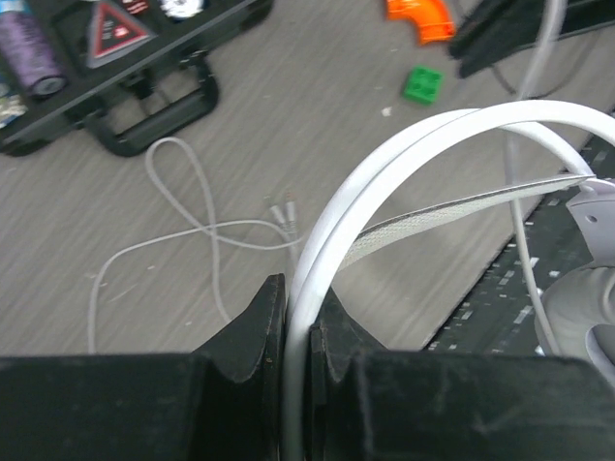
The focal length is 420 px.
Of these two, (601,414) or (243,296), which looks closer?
(601,414)

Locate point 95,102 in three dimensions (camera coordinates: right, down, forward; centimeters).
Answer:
(-21.0, -12.7, 41.1)

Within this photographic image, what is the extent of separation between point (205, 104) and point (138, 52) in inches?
3.10

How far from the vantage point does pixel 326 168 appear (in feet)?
1.506

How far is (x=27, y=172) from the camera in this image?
45.3cm

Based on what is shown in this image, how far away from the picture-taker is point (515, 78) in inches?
18.20

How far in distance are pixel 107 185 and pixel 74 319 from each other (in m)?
0.151

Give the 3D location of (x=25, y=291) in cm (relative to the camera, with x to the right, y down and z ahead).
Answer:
(-31.0, 6.8, 45.2)

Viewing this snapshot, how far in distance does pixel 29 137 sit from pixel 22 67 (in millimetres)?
65

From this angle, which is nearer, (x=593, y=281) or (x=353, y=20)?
(x=593, y=281)

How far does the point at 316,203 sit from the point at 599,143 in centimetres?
31.9

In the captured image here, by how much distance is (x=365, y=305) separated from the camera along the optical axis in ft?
1.506

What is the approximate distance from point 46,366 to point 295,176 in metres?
0.429

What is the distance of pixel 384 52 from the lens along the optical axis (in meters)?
0.460

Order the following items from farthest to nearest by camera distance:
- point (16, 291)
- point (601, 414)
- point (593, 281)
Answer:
point (16, 291), point (593, 281), point (601, 414)

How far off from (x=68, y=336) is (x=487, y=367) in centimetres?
51.3

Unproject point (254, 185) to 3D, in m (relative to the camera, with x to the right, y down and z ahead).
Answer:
(-0.058, -0.049, 0.458)

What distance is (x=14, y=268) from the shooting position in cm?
45.2

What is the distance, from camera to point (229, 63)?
18.01 inches

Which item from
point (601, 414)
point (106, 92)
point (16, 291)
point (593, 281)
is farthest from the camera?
point (16, 291)

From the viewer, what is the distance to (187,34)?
405 millimetres

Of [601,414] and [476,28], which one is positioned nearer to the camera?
[601,414]

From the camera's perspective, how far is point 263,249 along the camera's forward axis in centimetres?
45.7
